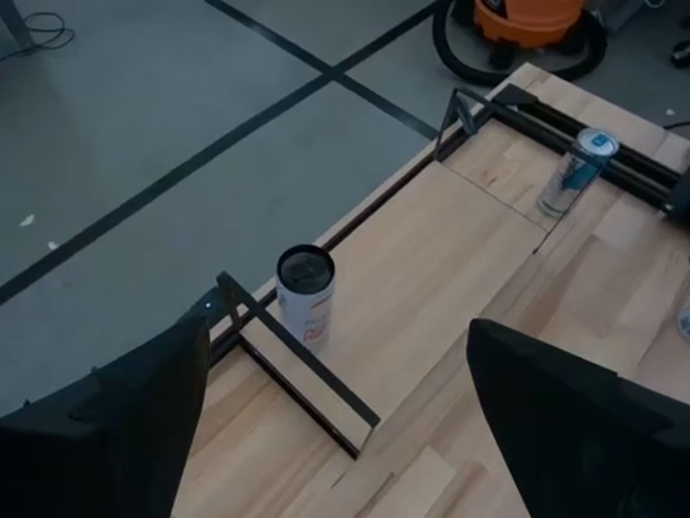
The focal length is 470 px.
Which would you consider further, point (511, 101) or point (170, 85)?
point (170, 85)

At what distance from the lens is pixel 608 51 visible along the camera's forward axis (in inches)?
97.47

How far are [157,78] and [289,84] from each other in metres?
0.63

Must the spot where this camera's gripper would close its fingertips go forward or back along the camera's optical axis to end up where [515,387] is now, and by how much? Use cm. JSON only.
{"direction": "back", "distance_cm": 1.8}

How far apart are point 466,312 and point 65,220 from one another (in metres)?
1.63

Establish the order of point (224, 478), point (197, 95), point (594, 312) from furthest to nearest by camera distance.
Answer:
point (197, 95)
point (594, 312)
point (224, 478)

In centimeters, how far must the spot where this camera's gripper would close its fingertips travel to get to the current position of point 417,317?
48.8

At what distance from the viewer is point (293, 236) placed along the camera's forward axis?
1.71 meters

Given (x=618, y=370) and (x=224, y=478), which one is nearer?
(x=224, y=478)

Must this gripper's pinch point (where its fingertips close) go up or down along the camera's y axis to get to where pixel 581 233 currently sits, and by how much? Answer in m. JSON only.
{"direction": "up", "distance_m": 0.058}

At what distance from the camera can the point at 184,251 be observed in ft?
5.39

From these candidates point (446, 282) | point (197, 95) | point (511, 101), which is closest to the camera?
point (446, 282)

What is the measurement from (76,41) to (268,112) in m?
1.13

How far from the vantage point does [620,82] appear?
91.98 inches

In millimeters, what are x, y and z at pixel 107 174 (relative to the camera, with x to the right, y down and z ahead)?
(-964, -341, 1812)

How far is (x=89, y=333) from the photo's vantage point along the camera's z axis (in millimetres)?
1447

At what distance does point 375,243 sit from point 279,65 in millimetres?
1908

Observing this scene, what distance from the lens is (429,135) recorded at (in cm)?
204.9

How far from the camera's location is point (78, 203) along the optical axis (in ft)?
5.66

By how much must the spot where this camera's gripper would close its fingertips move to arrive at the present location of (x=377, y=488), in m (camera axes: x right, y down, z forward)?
(0.034, 0.236, 0.410)

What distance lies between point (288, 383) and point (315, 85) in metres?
1.93

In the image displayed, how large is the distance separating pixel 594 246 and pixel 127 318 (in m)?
1.35

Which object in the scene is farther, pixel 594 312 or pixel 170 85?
pixel 170 85

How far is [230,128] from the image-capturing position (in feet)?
6.57

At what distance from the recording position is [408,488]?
52.2 centimetres

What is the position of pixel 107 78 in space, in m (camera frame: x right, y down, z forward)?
(-1.133, -0.859, 2.128)

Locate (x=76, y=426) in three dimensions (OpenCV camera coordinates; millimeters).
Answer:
(-33, 21, 55)
